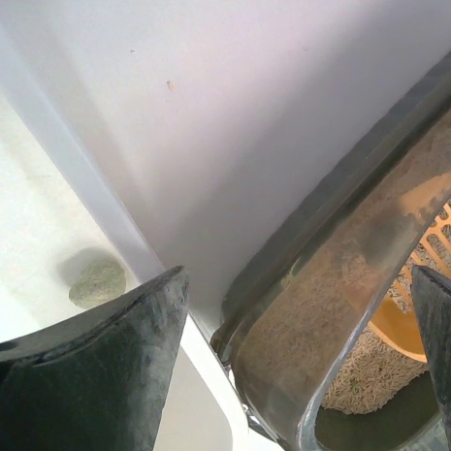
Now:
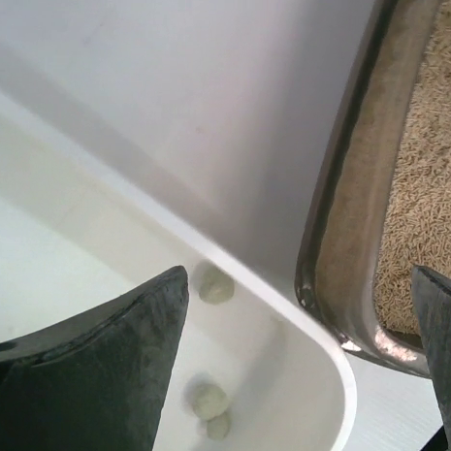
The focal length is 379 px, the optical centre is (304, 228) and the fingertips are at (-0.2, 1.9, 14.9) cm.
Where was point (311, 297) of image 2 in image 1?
[230, 354]
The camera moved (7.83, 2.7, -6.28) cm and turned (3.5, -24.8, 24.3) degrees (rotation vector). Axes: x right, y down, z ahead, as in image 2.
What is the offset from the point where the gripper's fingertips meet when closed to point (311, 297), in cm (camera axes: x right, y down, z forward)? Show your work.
In image 1: (230, 354)
Lens distortion: small
Without the rotation = (230, 354) rotated by (-3.5, 24.8, -24.3) degrees = (461, 370)
Disparity in x = 461 − 311 = 150 px
Pixels from centre = 461 − 304 = 157 px
Depth = (focal length × move right − pixels from centre × move ahead) ÷ disparity = (379 × 7.83 − 157 × (-6.28)) ÷ 150 = (2967.57 − (-985.96)) ÷ 150 = 3953.53 ÷ 150 = 26.4 cm
Right of the camera = (x − centre x) × depth ÷ focal length = (311 − 304) × 26.4 ÷ 379 = 0.5 cm
Down from the camera = (y − centre y) × depth ÷ focal length = (297 − 228) × 26.4 ÷ 379 = 4.8 cm
Offset = (right, down, depth) − fingertips = (0.5, 4.8, 26.4) − (-0.2, 1.9, 14.9) = (0.7, 2.9, 11.5) cm
Would closing now pinch that exact spot? no
